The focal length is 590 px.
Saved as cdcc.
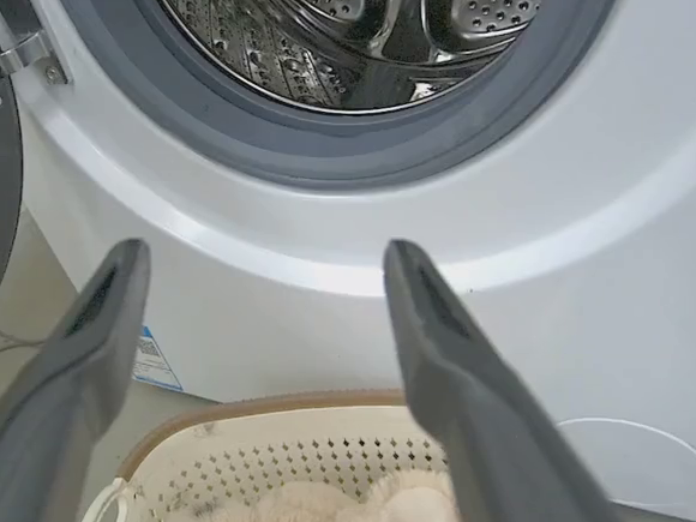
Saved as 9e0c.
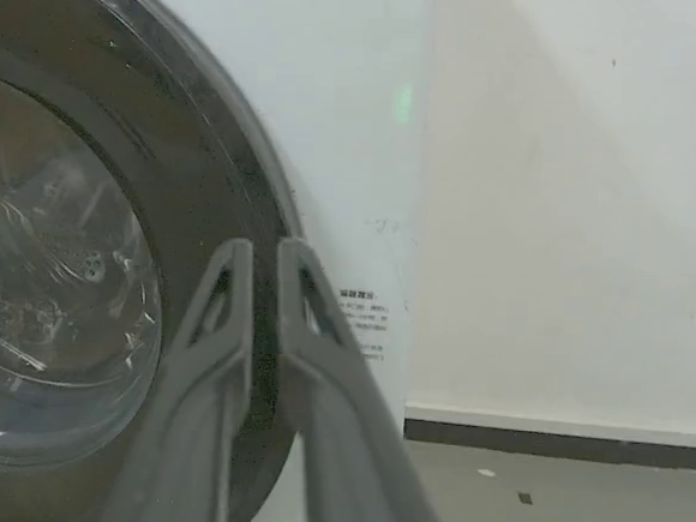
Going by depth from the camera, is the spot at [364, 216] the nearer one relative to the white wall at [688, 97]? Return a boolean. True
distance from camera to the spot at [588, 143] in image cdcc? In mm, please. The distance from the camera to the spot at [588, 143] in image cdcc is 328 millimetres.
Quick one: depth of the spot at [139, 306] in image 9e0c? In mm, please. Measured from the camera, the spot at [139, 306] in image 9e0c is 423 millimetres away.
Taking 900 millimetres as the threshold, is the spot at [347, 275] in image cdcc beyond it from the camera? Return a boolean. False
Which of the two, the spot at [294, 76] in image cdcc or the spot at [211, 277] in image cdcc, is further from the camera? Between the spot at [294, 76] in image cdcc and the spot at [211, 277] in image cdcc, the object deeper in the scene is the spot at [294, 76] in image cdcc.
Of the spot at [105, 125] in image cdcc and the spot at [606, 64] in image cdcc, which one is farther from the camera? Between the spot at [606, 64] in image cdcc and the spot at [105, 125] in image cdcc, the greater distance from the camera belongs to the spot at [105, 125] in image cdcc.
